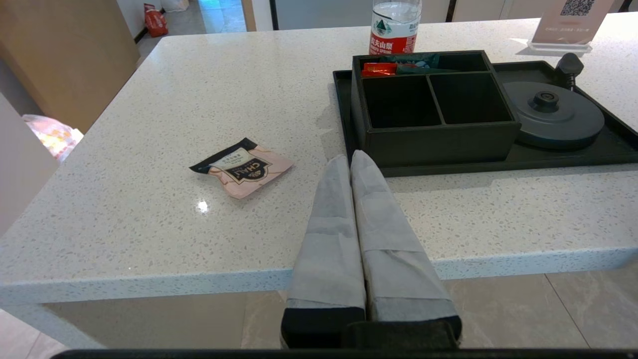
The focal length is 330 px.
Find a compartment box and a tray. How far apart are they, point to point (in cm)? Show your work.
Compartment box: at (432, 118), depth ≈ 36.0 cm
Tray: at (612, 150), depth ≈ 39.2 cm
Gap in the image plane ≈ 23.4 cm
Depth gap = 39.2 − 36.0 = 3.2 cm
Total distance = √(gap in the image plane² + depth gap²) = √(23.4² + 3.2²) = 23.6 cm
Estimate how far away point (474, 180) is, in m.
0.370
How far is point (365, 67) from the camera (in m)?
0.393
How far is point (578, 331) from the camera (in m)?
1.063
